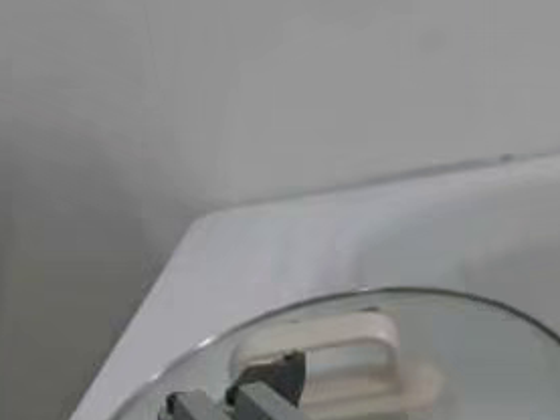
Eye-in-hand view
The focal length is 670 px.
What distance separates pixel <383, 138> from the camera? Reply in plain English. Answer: The distance from the camera to pixel <383, 138> comes out to 67.6 centimetres.
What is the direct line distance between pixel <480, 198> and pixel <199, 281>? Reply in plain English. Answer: The estimated distance from pixel <199, 281> to pixel <480, 198> is 26.1 centimetres.
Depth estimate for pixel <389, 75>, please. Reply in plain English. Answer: The camera is separated from pixel <389, 75> by 64.7 centimetres.
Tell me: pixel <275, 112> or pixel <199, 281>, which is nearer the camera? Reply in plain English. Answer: Of pixel <275, 112> and pixel <199, 281>, nearest the camera position is pixel <199, 281>.
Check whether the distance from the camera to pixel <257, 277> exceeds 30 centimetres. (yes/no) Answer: yes
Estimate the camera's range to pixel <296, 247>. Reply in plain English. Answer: From the viewpoint of this photo, pixel <296, 247> is 60.1 centimetres away.
